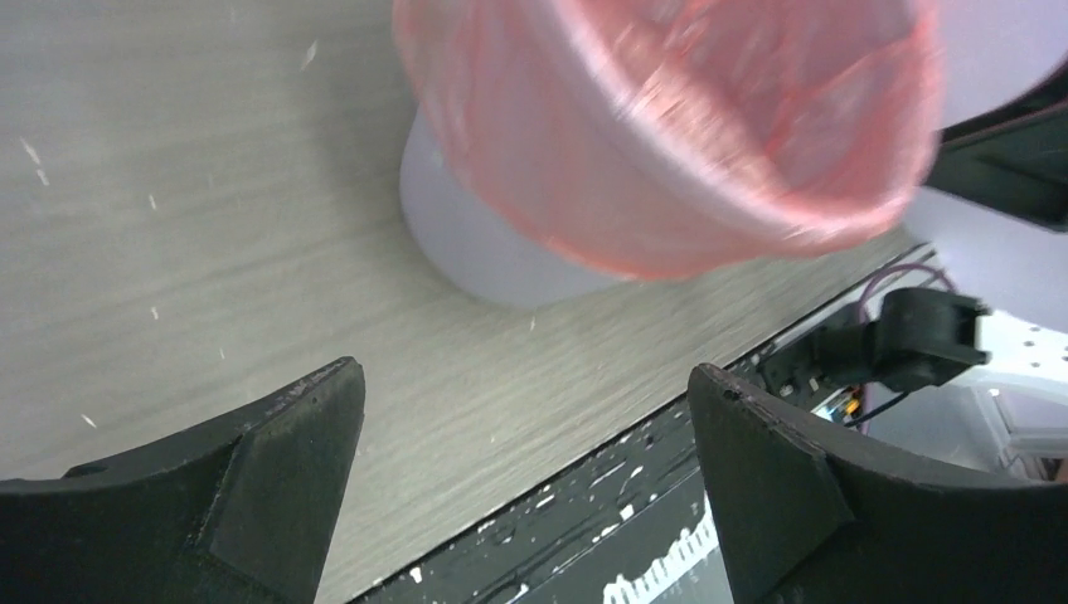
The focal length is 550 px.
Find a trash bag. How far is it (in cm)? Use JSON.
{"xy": [688, 137], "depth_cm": 17.9}
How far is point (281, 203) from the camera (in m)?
0.38
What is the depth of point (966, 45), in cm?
64.1
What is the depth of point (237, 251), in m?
0.36
